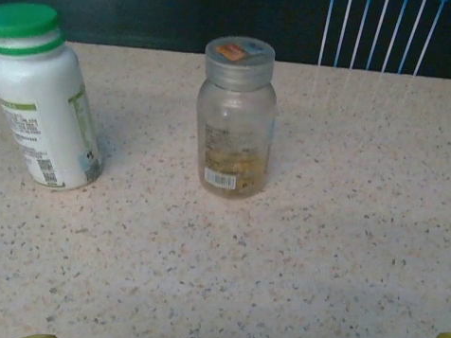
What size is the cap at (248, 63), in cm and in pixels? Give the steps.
Actual size: about 3.7 cm
Edges: (206, 63), (273, 63)
Size in pixels = 273 - 206 = 67 px
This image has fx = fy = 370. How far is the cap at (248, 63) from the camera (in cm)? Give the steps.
Distance from the camera = focal length * actual size / size in pixels = 370 * 3.7 / 67 = 20.4 cm
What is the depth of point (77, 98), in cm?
22.5
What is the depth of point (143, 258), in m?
0.221
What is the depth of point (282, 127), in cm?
33.0
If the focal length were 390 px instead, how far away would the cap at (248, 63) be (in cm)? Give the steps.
Distance from the camera = focal length * actual size / size in pixels = 390 * 3.7 / 67 = 21.5 cm
